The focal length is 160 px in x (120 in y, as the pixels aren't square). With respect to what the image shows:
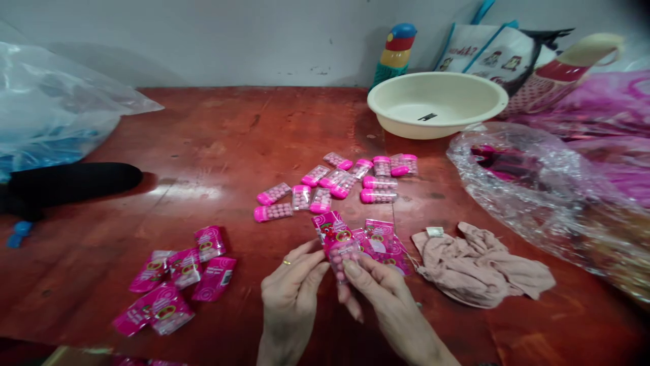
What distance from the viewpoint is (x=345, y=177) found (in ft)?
1.177

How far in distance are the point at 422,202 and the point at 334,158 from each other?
0.230 m

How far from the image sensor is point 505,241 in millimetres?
287

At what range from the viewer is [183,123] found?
0.517 m

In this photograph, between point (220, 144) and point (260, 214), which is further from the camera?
point (220, 144)

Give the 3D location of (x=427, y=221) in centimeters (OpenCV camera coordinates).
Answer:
(19.1, 10.2, 30.6)

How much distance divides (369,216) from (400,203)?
0.076 m

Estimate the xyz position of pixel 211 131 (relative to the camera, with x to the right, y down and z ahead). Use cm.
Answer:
(-35.1, -19.8, 47.7)

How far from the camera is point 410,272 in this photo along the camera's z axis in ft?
0.849

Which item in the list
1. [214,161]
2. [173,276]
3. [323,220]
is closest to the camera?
[323,220]

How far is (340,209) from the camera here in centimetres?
32.4

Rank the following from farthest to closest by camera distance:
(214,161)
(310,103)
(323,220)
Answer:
(310,103), (214,161), (323,220)

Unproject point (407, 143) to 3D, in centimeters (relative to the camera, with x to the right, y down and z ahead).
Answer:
(21.6, -13.9, 43.6)

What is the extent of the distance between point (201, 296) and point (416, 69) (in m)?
0.908

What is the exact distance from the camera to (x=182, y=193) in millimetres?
360

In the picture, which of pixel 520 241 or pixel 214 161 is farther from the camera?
pixel 214 161

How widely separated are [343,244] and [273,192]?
212 mm

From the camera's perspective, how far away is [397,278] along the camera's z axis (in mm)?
164

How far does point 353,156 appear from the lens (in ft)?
1.330

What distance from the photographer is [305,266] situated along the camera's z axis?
0.545 feet

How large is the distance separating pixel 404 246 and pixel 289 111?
58.8 cm

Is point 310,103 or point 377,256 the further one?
point 310,103

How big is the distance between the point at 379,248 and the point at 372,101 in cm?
43.4
